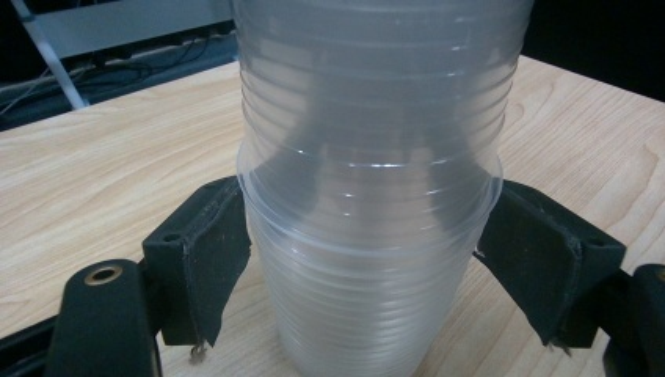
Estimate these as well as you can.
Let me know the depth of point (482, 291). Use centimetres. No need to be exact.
17
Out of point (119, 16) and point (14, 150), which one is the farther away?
point (119, 16)
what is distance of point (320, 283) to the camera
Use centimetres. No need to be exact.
8
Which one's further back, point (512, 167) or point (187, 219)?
point (512, 167)
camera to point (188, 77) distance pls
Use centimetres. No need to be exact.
35
